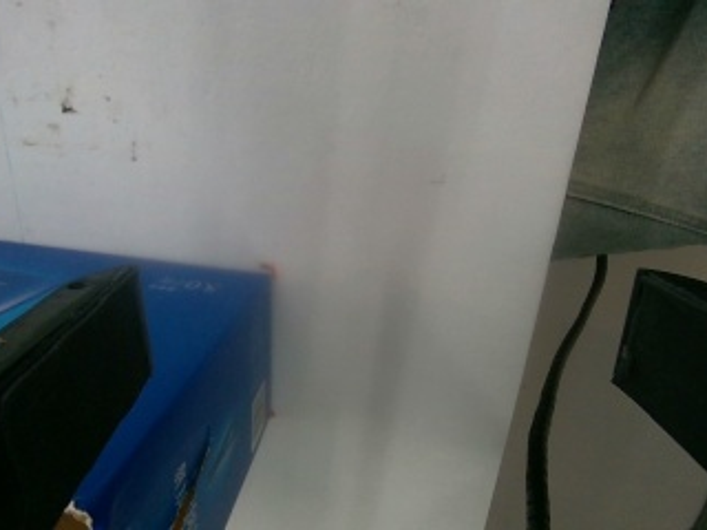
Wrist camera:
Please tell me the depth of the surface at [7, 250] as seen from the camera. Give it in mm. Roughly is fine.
259

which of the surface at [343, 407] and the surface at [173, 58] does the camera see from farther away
surface at [343, 407]

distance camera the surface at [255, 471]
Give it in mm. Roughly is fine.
312

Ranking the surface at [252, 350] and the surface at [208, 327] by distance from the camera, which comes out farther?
surface at [252, 350]

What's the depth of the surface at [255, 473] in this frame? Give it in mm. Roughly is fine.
313

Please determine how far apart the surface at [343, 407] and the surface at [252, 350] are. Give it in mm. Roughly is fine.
78

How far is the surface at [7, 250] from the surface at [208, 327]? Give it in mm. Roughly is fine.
148

